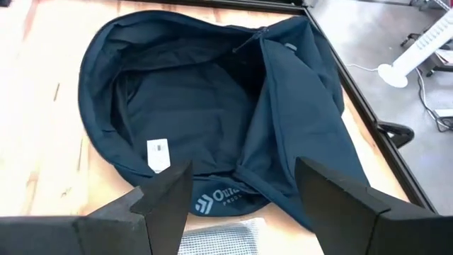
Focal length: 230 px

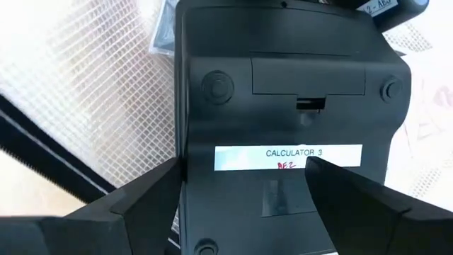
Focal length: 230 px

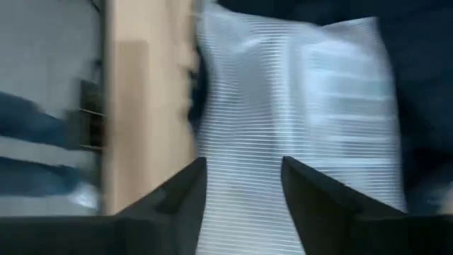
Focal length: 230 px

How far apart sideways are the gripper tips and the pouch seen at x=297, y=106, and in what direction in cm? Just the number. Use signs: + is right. 5.6
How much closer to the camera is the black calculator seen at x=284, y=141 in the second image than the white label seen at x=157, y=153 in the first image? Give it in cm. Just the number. 25.4
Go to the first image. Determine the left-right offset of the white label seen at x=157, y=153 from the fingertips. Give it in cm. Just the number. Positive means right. -11.7
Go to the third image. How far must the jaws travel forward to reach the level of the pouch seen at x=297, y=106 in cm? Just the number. 11.1
